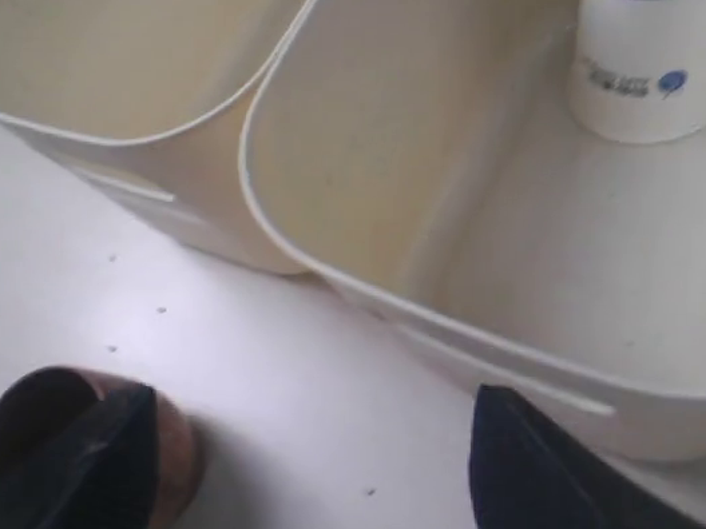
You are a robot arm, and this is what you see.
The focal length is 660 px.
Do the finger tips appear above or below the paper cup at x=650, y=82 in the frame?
below

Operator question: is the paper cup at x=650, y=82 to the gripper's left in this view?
no

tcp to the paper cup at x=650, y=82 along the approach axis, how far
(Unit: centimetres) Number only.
18.7

